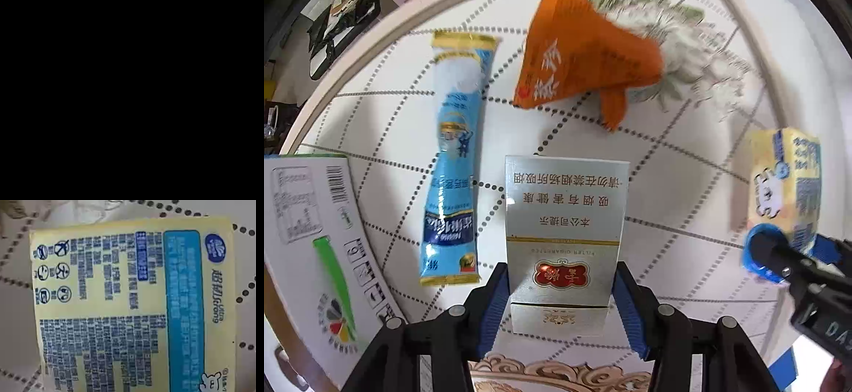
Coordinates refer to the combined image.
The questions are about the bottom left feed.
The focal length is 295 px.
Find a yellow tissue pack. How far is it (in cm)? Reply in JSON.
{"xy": [136, 350], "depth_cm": 8.3}
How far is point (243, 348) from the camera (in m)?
0.138
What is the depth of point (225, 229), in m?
0.077
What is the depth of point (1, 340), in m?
0.154
